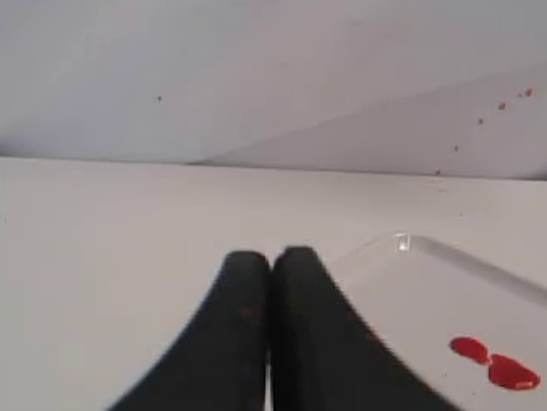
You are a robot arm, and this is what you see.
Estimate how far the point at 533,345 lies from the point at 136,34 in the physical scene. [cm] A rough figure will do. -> 38
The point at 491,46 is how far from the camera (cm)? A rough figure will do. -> 70
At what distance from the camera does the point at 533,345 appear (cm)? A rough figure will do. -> 53
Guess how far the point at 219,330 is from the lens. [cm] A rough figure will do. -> 10
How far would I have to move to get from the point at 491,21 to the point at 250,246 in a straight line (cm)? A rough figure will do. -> 30
